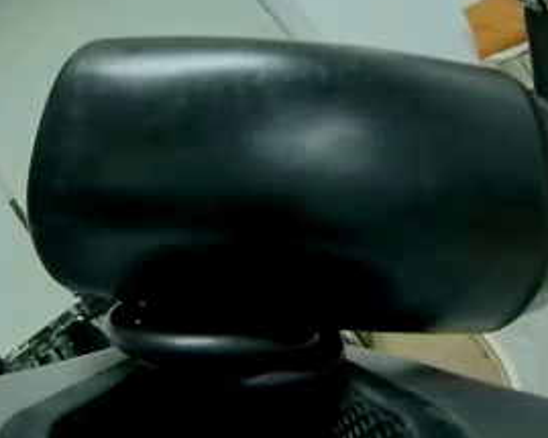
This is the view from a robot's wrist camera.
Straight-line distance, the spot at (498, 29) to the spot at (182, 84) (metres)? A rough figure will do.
2.21
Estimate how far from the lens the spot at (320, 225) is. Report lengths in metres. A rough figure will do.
0.07
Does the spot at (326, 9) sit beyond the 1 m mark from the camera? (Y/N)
Y.
